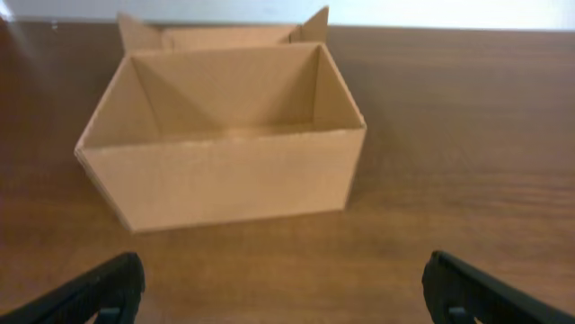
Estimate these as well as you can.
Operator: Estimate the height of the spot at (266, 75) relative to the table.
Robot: 7.1 cm
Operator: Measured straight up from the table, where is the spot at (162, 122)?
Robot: 1.7 cm
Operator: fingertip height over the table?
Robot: 14.3 cm
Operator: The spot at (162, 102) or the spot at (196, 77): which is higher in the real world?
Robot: The spot at (196, 77)
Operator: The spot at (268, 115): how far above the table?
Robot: 1.8 cm
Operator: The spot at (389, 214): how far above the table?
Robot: 0.0 cm
